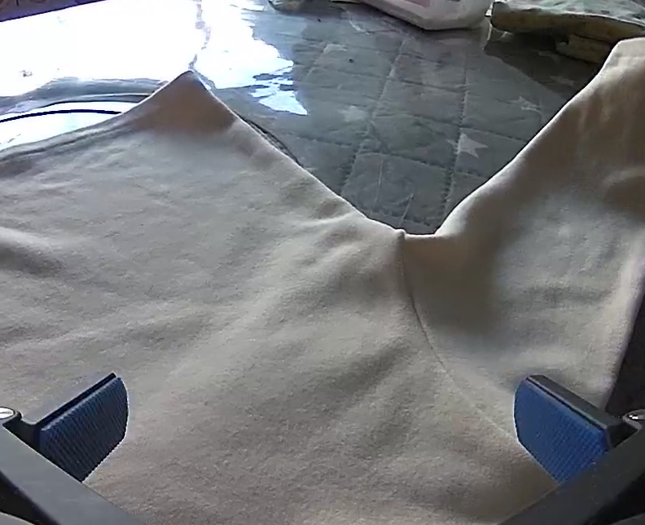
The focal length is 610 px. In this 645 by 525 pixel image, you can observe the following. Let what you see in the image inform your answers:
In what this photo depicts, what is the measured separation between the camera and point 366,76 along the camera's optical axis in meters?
0.412

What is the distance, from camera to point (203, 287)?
0.241 meters

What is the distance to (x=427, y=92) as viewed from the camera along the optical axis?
1.296 feet

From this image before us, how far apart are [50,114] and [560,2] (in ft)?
1.580

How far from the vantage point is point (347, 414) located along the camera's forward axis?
0.631 ft

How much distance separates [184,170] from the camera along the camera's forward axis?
0.306m

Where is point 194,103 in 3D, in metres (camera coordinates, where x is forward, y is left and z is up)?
(0.343, 0.076, 0.093)

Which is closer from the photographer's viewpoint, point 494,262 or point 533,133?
point 494,262

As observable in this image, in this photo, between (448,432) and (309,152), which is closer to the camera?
(448,432)

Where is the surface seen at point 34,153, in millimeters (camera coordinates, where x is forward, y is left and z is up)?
(311, 162, 60)

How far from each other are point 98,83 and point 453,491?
349 millimetres

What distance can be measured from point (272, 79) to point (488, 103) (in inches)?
5.82

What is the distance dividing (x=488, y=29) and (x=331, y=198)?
0.337 metres

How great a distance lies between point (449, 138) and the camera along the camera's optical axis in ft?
1.142

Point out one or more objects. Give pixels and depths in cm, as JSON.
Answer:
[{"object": "sleeve", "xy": [588, 214], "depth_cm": 26.6}, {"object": "cream shirt", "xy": [124, 280], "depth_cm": 24.2}]

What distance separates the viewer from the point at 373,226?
25.8 cm

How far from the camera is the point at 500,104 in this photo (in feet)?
1.278
